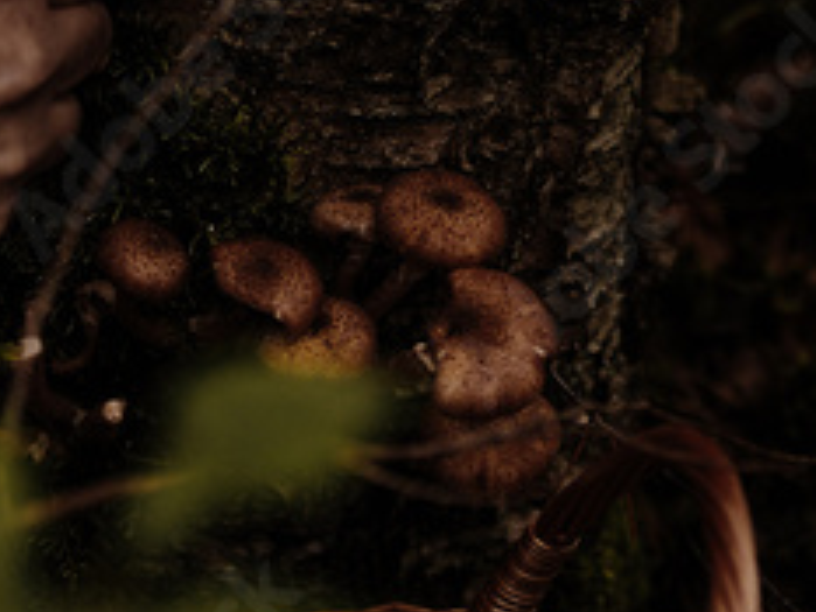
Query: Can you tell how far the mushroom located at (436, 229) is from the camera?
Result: By my estimate, the mushroom located at (436, 229) is 38.8 in from the camera.
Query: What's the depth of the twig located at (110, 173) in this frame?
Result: The twig located at (110, 173) lies at roughly 40.1 in from the camera.
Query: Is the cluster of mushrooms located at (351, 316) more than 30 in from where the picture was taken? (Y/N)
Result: Y.
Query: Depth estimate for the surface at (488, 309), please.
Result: From the viewpoint of this photo, the surface at (488, 309) is 39.1 in away.
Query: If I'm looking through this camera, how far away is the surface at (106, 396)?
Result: Measured from the camera, the surface at (106, 396) is 42.3 in away.
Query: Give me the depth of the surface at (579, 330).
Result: The camera sees the surface at (579, 330) at a depth of 45.1 in.
